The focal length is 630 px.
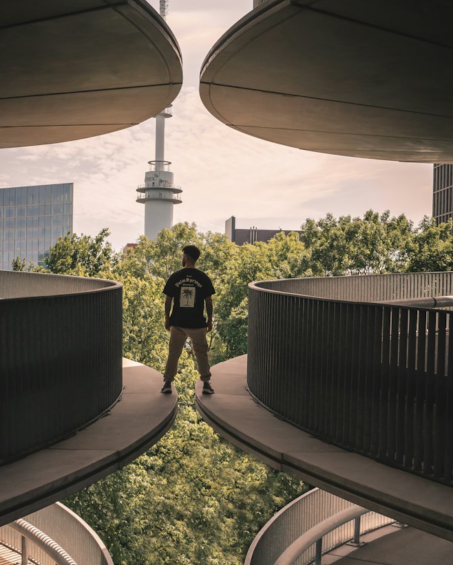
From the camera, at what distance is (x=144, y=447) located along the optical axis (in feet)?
25.2

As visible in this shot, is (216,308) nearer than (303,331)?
No

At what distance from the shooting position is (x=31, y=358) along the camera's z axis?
6.75 metres

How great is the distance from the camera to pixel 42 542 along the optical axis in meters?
10.1

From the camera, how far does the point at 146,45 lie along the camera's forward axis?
24.8 ft

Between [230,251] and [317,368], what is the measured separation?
54026 millimetres

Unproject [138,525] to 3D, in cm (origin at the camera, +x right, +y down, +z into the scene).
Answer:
(-445, 1240, 3117)

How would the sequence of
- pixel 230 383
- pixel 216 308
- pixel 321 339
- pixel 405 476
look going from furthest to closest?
1. pixel 216 308
2. pixel 230 383
3. pixel 321 339
4. pixel 405 476

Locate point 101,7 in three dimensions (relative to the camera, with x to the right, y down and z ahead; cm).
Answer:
(-124, -270, 646)

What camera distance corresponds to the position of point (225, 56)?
7932mm

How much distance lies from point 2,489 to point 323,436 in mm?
3836

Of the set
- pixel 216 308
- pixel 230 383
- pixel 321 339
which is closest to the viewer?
pixel 321 339

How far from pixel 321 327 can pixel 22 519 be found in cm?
721

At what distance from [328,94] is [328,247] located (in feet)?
132

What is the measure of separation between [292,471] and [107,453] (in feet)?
6.82

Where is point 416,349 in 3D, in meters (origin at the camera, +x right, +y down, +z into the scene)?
(1.93, 0.70, 6.60)

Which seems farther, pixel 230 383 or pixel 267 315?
pixel 230 383

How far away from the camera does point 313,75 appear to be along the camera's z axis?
8631 millimetres

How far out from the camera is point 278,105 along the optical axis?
1055cm

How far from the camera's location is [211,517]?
3373cm

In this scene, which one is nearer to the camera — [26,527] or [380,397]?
[380,397]

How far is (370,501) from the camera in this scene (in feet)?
19.7

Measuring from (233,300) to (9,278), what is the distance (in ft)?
121
